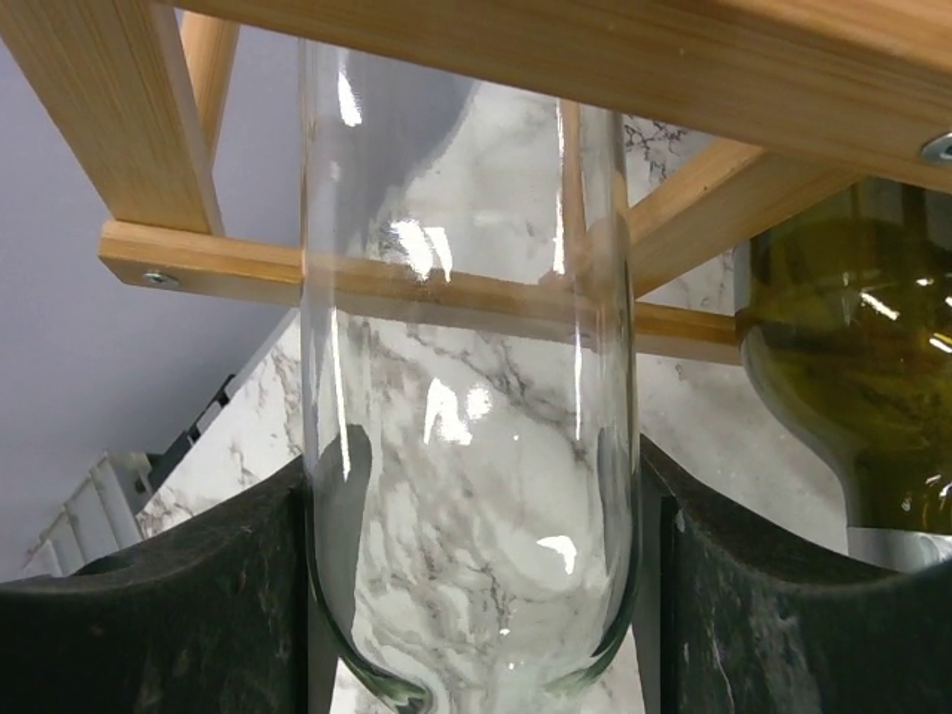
the dark green bottle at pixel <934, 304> side relative to gripper (left/right) ... Right.
the rack at pixel <829, 81> z-depth ... 7 centimeters.
the rack at pixel <829, 81> left-right offset relative to the gripper ... Right 4 centimeters.
